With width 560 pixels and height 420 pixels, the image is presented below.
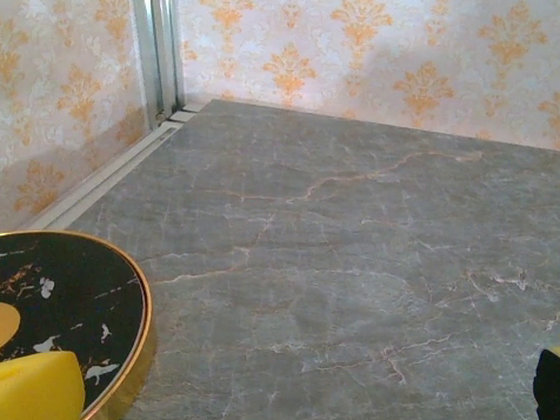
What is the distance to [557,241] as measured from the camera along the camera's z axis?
31.9cm

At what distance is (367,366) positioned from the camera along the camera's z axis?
23.0 cm

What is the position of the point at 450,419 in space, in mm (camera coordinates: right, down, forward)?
(77, 95, 207)

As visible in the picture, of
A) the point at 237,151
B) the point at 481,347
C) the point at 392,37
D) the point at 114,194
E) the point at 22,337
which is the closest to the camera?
the point at 22,337

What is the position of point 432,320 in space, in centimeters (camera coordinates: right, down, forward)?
(8.5, 6.2, 25.6)

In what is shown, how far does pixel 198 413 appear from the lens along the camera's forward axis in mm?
208

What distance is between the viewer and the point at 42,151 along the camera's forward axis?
405mm

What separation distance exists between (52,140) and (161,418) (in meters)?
0.297

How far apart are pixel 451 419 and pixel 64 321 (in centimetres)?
18.6

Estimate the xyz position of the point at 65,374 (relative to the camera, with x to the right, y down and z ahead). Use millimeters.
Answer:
(-43, 33, 94)

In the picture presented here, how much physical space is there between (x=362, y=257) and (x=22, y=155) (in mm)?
289

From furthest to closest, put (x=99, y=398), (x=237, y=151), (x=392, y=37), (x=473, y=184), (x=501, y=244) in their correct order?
(x=392, y=37) → (x=237, y=151) → (x=473, y=184) → (x=501, y=244) → (x=99, y=398)

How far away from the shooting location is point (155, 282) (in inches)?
10.85

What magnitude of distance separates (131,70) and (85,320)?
34.6 cm

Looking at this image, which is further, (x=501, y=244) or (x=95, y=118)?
(x=95, y=118)

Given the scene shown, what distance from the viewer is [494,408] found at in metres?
0.211

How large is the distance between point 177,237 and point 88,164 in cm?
20.5

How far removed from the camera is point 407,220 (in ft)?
1.099

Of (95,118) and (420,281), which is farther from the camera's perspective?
(95,118)

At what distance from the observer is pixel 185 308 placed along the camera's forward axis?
259 mm

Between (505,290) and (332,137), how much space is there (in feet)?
0.743

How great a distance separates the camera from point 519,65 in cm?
42.6
